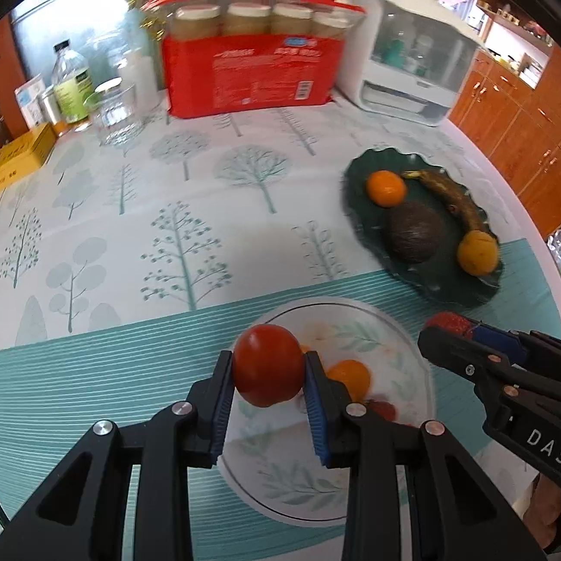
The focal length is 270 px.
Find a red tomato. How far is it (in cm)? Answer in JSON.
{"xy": [266, 355], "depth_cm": 10.5}
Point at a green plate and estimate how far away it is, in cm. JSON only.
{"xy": [439, 277], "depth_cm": 24.7}
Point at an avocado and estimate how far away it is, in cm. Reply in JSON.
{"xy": [413, 232], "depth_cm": 21.1}
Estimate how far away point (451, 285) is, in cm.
24.4
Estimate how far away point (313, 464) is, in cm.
17.7
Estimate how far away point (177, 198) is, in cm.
27.3
